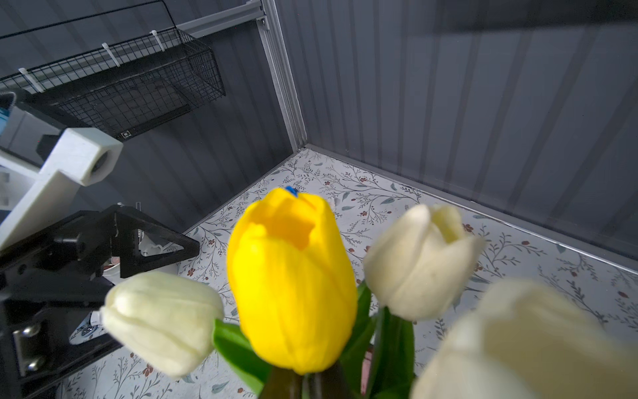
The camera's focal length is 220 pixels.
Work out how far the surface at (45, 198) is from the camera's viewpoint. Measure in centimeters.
13.9 centimeters
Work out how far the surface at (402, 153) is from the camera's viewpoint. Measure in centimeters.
51.6 centimeters
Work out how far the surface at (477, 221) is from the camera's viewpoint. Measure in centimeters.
40.3 centimeters
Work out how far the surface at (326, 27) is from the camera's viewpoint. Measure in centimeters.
50.3 centimeters
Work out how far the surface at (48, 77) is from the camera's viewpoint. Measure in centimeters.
39.0 centimeters
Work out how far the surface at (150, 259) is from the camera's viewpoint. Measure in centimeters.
22.2 centimeters
